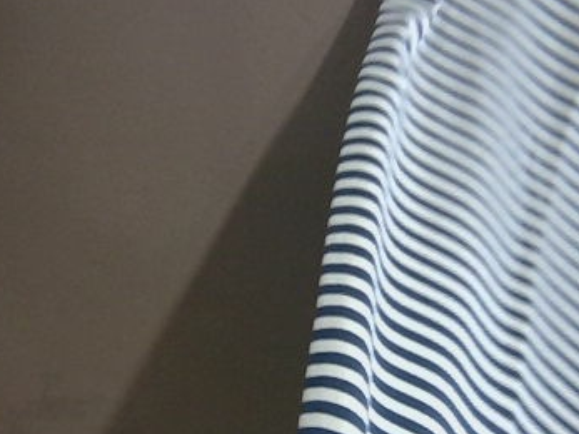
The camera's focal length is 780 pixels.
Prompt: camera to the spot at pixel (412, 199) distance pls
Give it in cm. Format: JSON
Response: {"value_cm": 25.3}

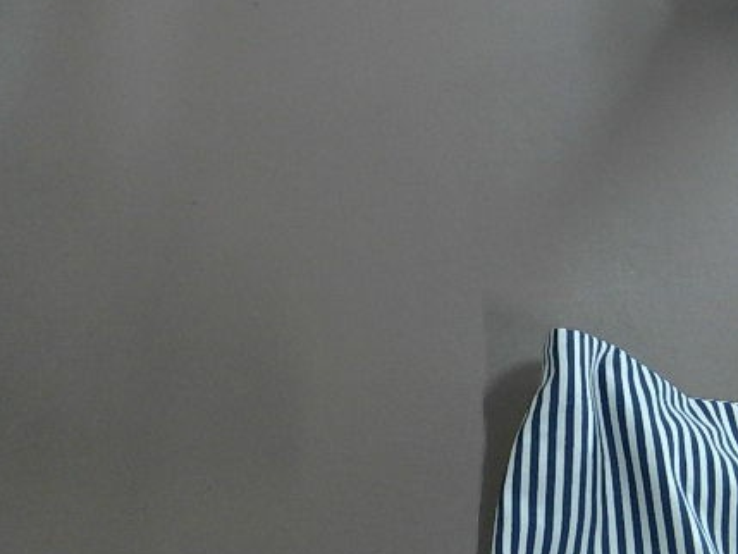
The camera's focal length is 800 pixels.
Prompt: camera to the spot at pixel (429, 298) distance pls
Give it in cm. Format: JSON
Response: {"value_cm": 32.9}

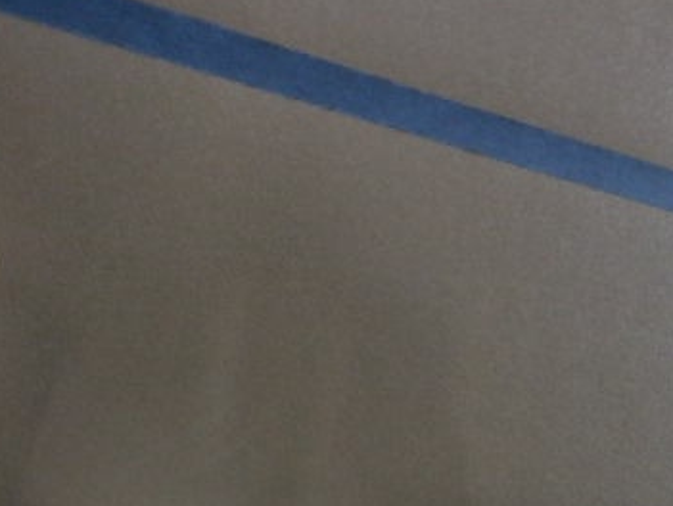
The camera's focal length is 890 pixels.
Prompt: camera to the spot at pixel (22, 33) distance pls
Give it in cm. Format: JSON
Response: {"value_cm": 16.7}

